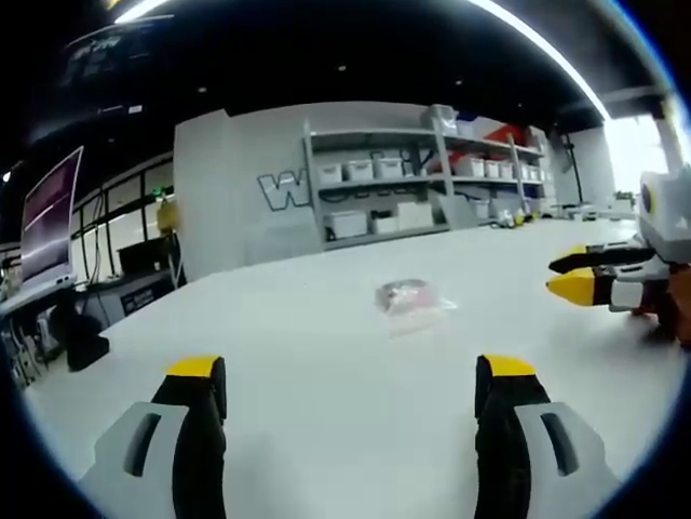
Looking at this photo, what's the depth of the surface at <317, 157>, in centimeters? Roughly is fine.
About 257cm.
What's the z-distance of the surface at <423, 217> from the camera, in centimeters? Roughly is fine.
The depth is 253cm.
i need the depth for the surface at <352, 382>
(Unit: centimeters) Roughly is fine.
Approximately 16cm.
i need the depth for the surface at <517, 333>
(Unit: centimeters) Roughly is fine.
Depth: 16cm.
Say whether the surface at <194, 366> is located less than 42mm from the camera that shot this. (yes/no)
no
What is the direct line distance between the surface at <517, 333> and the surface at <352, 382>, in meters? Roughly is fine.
Straight line: 0.16m.
